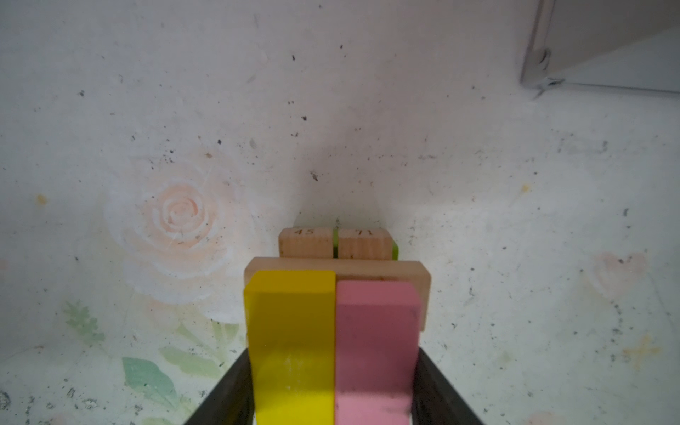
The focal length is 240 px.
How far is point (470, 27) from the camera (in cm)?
12.4
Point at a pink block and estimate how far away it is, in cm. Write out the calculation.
Position in the image: (375, 331)
Edge pixels: (336, 352), (418, 353)
Apparent size = √((418 - 336)² + (353 - 352)²) = 82 px
Physical size ≈ 2.9 cm
Depth = focal length × physical size / apparent size = 240 × 2.9 / 82 = 8.5 cm
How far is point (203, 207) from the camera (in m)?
0.15
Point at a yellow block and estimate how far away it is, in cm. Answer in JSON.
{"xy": [290, 331], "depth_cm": 8.2}
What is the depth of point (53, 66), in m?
0.13
